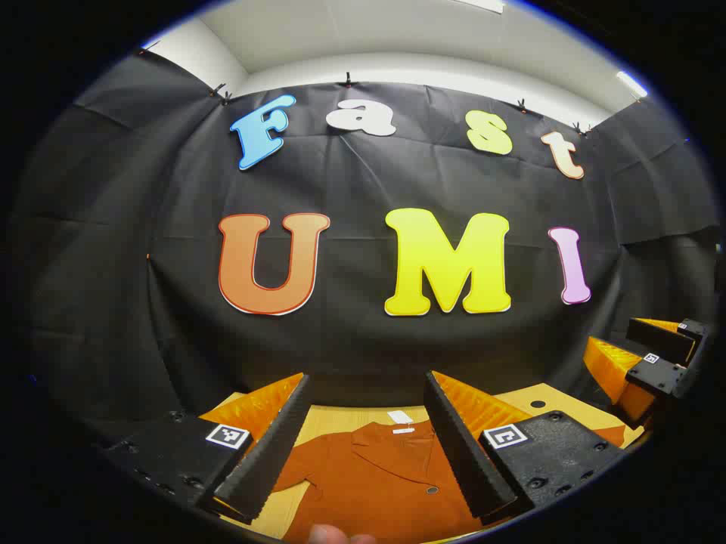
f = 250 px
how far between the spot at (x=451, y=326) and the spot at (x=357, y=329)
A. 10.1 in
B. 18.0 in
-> A
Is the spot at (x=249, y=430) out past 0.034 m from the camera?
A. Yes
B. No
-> A
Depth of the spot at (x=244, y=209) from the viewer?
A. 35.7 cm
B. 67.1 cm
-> B
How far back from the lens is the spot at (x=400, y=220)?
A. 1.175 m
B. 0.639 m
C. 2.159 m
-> B
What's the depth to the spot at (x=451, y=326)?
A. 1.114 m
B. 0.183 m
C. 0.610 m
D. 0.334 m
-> C
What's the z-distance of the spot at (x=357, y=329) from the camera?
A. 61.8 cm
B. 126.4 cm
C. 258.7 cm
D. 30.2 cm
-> A
